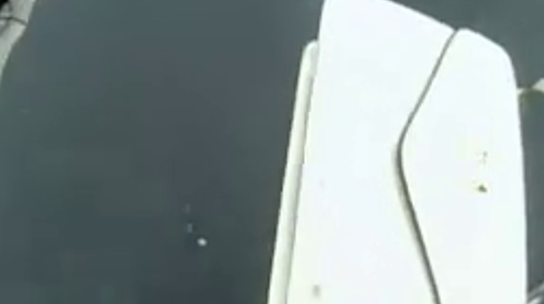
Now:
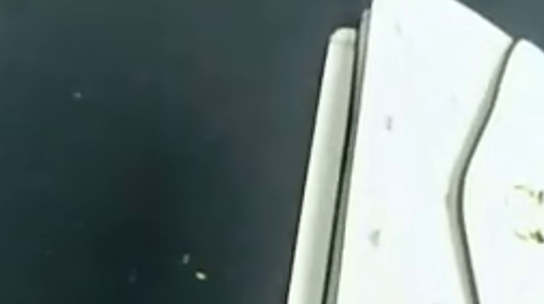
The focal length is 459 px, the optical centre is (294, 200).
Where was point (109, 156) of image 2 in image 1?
[122, 158]
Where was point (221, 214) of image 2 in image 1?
[213, 202]
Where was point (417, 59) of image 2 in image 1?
[364, 57]
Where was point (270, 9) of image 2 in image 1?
[254, 35]
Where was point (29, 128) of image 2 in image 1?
[58, 139]
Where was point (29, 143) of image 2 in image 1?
[58, 151]
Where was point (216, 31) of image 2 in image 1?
[209, 55]
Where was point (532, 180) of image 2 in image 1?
[482, 153]
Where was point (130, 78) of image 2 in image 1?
[139, 97]
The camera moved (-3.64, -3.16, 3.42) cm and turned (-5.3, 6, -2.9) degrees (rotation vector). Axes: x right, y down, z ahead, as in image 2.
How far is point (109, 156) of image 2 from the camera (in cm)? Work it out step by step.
Match in image 1: (122, 158)
Lens distortion: too large to triangulate
Estimated depth ~ 20.1 cm
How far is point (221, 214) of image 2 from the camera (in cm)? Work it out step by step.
Match in image 1: (213, 202)
Lens distortion: small
Corrected for the turn = (213, 202) rotated by (5.3, -6, 2.9) degrees = (163, 153)
Parallax in y = 153 - 214 = -61 px
Pixels from centre = 153 - 200 = -47 px
Depth = (focal length * move down - pixels from centre * move ahead) / parallax = (459 * (-3.16) - (-47) * 3.42) / (-61) = (-1450.44 - (-160.74)) / (-61) = -1289.7 / (-61) = 21.1 cm
